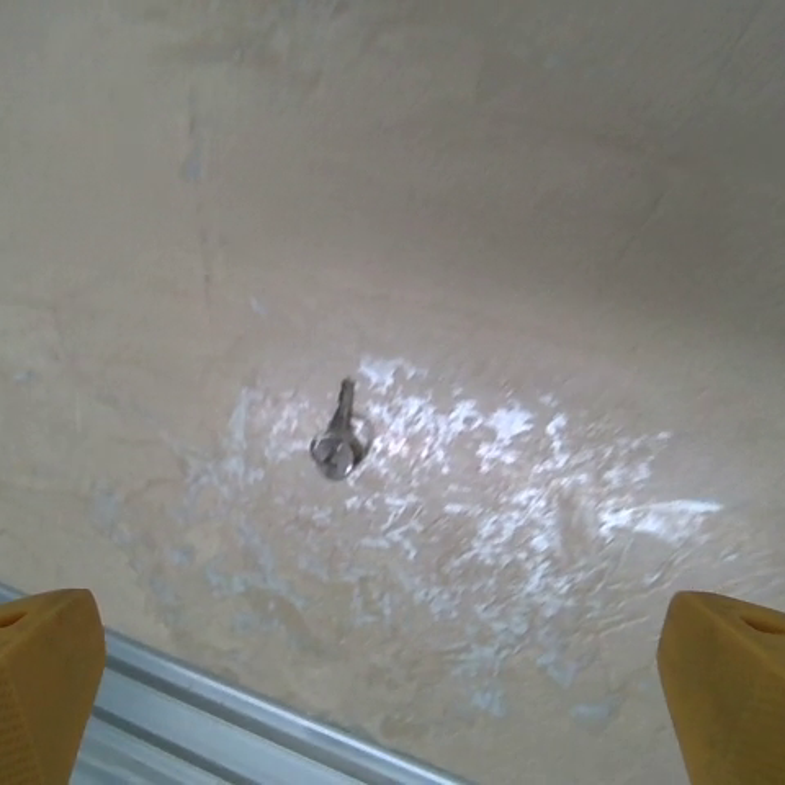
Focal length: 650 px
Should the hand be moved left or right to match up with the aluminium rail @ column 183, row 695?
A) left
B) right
A) left
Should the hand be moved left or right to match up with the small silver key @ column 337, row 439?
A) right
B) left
B) left
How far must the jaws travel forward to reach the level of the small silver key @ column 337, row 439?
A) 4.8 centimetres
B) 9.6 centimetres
B) 9.6 centimetres
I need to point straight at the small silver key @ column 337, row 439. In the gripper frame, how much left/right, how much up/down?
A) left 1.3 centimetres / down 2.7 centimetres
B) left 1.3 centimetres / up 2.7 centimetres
A) left 1.3 centimetres / down 2.7 centimetres
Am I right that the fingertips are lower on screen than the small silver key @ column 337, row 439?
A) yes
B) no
A) yes
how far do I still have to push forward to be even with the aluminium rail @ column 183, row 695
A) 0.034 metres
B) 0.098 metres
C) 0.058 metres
B) 0.098 metres
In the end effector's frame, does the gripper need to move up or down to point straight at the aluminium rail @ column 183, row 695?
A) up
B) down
B) down
